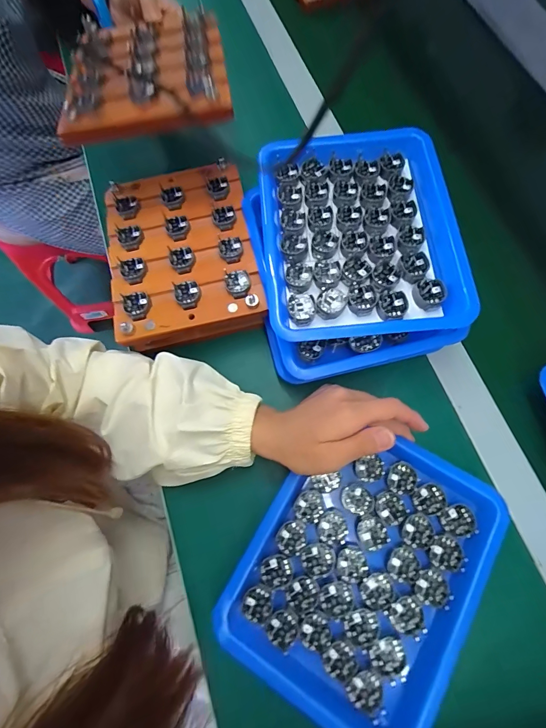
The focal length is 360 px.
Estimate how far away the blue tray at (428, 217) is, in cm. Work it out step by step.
Edges: (263, 242), (463, 243)
Real span ≈ 19.3 cm
Span in the image = √((463 − 263)² + (243 − 242)²) = 200 px
Distance = focal length × real span ÷ span in the image = 360 × 19.3 ÷ 200 = 34.7 cm
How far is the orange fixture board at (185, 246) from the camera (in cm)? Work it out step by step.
Edges: (159, 175), (195, 342)
Real span ≈ 18.3 cm
Span in the image = √((195 − 159)² + (342 − 175)²) = 171 px
Distance = focal length × real span ÷ span in the image = 360 × 18.3 ÷ 171 = 38.5 cm
